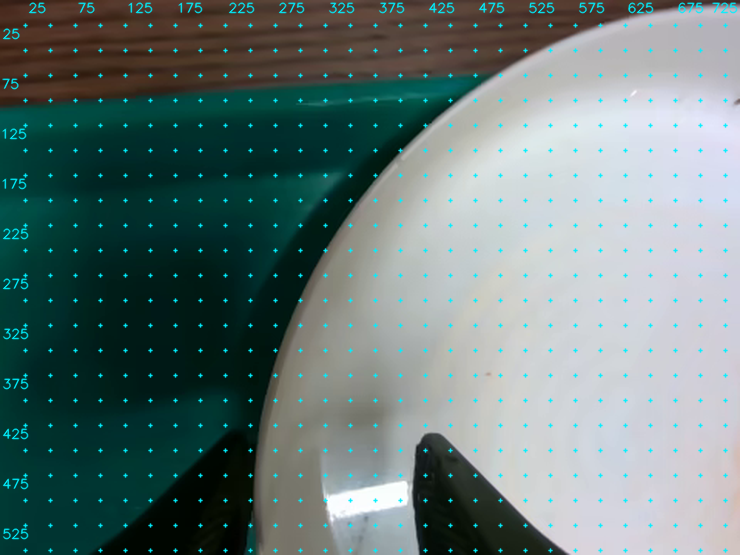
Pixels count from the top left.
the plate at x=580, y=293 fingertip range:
7.2 cm.
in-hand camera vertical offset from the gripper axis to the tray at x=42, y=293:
Up: 1.9 cm.
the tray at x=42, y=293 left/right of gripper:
Left.
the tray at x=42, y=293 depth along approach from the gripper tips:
3.1 cm.
